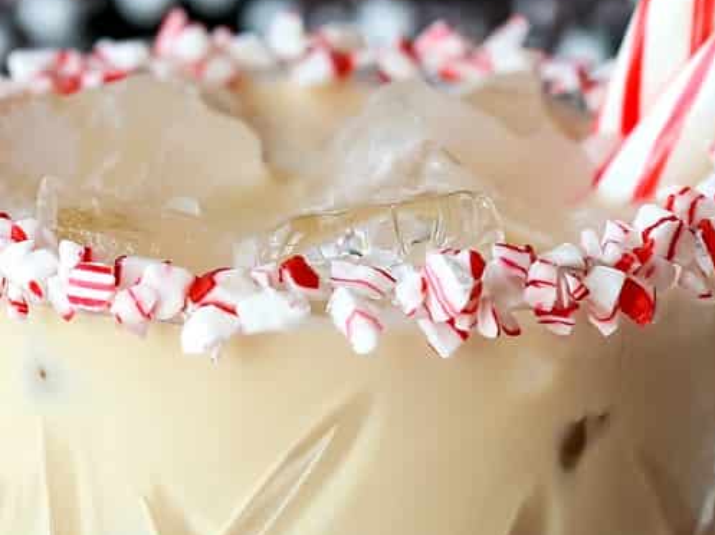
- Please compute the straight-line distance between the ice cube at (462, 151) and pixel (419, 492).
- 46 mm.
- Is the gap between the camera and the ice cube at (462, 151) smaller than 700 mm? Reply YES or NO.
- YES.
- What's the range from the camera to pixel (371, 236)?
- 279 mm.
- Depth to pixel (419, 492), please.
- 279 mm.
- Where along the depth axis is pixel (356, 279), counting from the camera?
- 267 mm.
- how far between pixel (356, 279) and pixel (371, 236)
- 13 mm.
